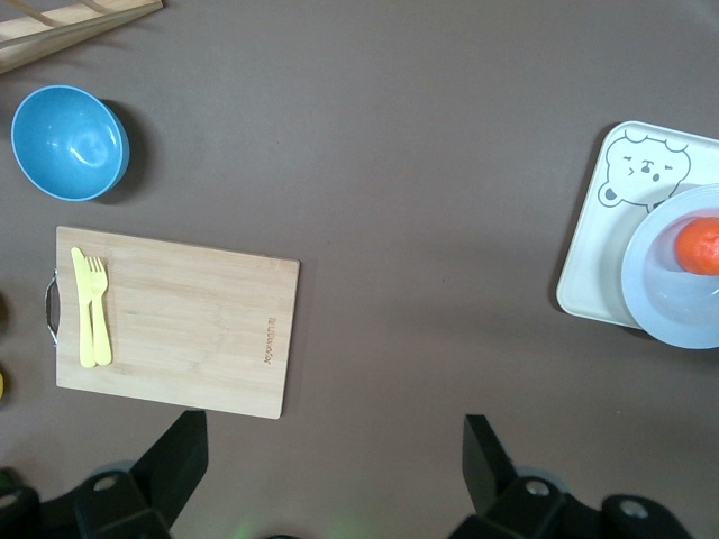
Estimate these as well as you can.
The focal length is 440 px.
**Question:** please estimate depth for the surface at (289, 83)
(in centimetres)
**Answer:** About 55.7cm

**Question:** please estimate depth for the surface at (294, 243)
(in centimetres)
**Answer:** About 59.8cm

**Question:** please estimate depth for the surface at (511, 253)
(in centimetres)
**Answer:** About 60.1cm

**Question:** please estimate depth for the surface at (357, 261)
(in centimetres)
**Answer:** About 60.3cm

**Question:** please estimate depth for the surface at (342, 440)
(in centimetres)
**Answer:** About 65.9cm

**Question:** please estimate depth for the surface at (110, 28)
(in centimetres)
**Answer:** About 54.0cm

